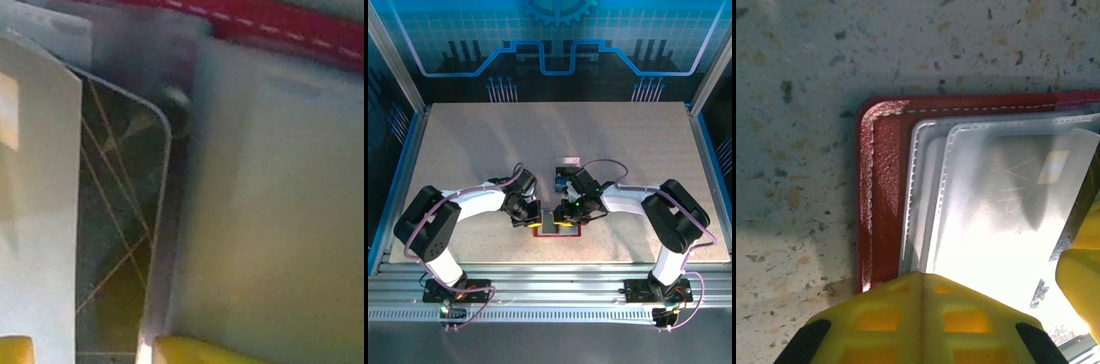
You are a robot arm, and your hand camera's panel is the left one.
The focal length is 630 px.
What's the distance from my viewpoint to the dark card at (120, 208)?
0.085 m.
How far does point (26, 34) lie from the point of view of this shot?
0.081 m.
Depth of point (121, 318) from the viewer?
0.094 m.
Could you estimate how far point (194, 320) is from the camera?
0.089 m.
distance camera point (336, 201)
0.070 m.
Along the viewing direction, how far away is point (232, 133)?
0.073 m.
please estimate depth for point (77, 256)
0.094 m.
How far away does point (197, 86) sit from the point where this was shot?
0.073 m.
